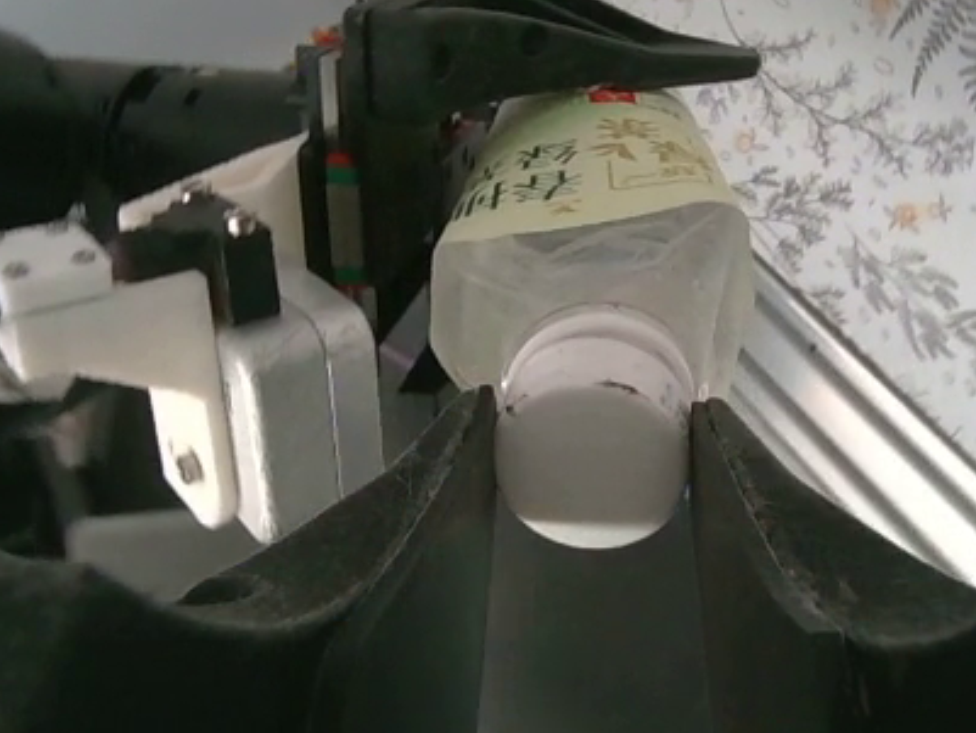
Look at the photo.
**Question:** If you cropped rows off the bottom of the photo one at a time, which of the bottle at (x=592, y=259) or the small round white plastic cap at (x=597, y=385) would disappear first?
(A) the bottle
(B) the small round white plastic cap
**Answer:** (B)

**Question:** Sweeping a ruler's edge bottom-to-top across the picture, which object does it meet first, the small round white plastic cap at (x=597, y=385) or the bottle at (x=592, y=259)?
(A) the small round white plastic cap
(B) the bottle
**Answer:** (A)

